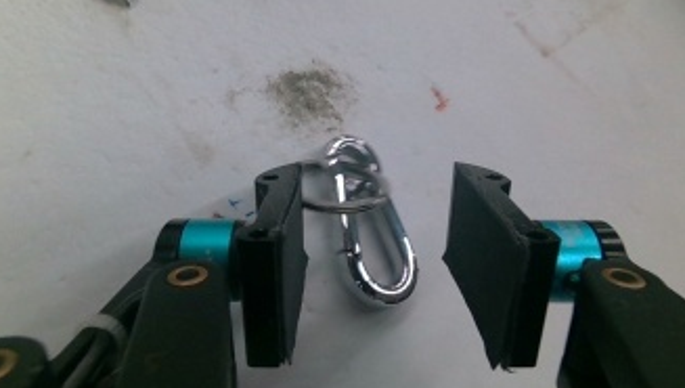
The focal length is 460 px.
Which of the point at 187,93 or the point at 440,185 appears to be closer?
the point at 187,93

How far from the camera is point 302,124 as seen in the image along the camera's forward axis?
0.471ft

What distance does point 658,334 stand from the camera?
58 mm

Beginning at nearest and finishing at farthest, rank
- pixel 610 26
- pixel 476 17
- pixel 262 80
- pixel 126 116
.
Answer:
1. pixel 126 116
2. pixel 262 80
3. pixel 476 17
4. pixel 610 26

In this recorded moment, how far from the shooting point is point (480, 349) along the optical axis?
0.140m

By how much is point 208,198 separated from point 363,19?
102mm

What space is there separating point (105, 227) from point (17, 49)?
53 mm

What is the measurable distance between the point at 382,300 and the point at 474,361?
3.6cm

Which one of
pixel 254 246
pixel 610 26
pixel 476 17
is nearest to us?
pixel 254 246

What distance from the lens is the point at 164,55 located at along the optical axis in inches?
5.18

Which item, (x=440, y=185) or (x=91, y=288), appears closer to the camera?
(x=91, y=288)

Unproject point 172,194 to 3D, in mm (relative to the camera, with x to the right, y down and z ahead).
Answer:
(-43, 0, 115)

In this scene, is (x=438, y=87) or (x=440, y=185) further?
(x=438, y=87)

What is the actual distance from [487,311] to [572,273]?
0.017m

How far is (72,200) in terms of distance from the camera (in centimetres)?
10.4

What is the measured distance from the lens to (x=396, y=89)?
0.560ft

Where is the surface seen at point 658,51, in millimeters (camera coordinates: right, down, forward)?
(215, -97, 310)

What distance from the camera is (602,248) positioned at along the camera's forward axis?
8.2cm

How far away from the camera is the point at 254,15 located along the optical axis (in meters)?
0.155

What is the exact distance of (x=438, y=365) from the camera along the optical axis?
13.1 centimetres

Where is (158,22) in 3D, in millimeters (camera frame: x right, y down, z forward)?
(-55, -52, 136)

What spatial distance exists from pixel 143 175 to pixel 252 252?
5.5cm

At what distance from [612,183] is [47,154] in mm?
219
